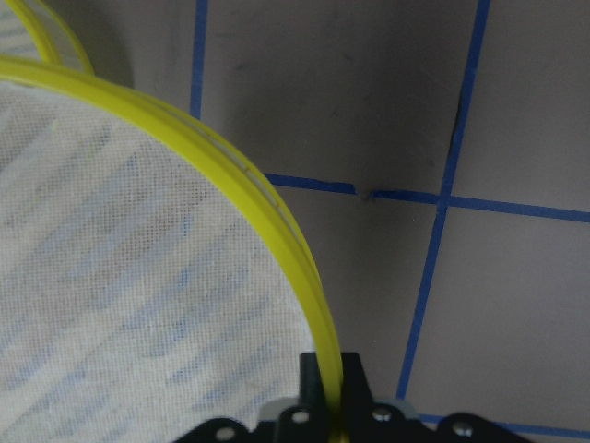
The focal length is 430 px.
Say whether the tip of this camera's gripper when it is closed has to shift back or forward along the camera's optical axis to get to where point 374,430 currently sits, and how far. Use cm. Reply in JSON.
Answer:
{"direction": "back", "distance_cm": 5.3}

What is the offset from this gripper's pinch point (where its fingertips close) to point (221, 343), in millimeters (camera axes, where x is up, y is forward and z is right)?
(12, 5, -41)

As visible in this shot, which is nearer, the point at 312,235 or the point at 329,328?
the point at 329,328

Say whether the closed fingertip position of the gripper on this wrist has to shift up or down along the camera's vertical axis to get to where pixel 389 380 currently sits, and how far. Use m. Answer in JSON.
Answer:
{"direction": "down", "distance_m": 0.109}

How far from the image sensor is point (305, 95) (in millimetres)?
376

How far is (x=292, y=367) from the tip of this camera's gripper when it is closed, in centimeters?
1.4

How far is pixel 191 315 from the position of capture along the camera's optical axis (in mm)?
163

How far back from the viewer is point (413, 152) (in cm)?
38.6

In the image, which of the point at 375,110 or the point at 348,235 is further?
the point at 348,235

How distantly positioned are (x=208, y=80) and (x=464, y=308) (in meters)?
0.326

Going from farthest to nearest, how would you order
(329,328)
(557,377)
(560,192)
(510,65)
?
(557,377) > (560,192) > (510,65) > (329,328)

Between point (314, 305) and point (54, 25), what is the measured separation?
36.6 centimetres

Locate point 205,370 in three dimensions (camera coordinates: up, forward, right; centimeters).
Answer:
(-5.9, 16.6, -3.7)

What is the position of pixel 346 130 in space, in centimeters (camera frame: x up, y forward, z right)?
(7.9, 38.3, 4.1)

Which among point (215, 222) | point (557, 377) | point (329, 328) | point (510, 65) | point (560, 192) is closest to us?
point (329, 328)

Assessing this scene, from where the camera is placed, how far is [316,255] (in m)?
0.412

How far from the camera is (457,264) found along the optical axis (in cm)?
41.2

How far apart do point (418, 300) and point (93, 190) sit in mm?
342

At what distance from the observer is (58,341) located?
16.6cm

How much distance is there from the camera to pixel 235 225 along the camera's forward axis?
15.3 centimetres

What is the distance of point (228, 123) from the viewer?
0.384 metres

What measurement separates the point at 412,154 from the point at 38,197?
0.309 metres

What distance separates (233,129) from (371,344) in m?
0.253

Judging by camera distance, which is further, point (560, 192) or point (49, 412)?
point (560, 192)

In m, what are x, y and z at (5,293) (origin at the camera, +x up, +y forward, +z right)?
(-0.028, 0.162, -0.113)

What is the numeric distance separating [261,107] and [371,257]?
0.174 meters

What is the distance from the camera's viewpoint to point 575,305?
1.378 ft
